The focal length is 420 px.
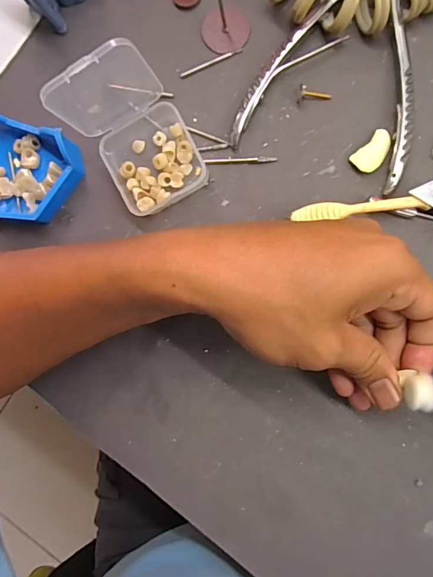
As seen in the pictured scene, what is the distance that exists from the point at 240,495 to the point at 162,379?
0.09 meters

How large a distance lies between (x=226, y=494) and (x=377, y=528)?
94mm

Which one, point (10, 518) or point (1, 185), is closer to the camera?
point (1, 185)

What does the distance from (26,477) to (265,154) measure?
1283 mm

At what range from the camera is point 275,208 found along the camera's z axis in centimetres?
26.1

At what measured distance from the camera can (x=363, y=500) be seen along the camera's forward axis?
25.4 cm

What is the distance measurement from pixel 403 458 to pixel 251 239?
169mm

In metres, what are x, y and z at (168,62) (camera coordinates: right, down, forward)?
(-0.031, -0.150, 0.280)

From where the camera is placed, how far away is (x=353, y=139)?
0.833ft

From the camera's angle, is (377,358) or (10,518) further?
(10,518)

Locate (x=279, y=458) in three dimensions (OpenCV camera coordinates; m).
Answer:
(0.040, 0.107, 0.265)

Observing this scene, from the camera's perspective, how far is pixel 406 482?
249 mm

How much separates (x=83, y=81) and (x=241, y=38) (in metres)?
0.11

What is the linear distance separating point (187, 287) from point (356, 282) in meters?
0.08

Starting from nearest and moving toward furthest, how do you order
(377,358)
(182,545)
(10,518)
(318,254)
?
(318,254) → (377,358) → (182,545) → (10,518)

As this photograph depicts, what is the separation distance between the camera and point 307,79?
264mm

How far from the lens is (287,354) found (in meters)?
0.20

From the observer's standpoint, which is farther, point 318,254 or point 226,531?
point 226,531

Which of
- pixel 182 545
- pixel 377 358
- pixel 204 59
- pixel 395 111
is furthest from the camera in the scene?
pixel 182 545

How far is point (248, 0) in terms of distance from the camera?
273mm

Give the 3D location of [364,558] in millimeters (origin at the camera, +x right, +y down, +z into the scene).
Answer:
(90, 163, 252)

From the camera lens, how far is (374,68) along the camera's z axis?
0.831 ft

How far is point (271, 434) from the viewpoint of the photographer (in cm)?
26.6
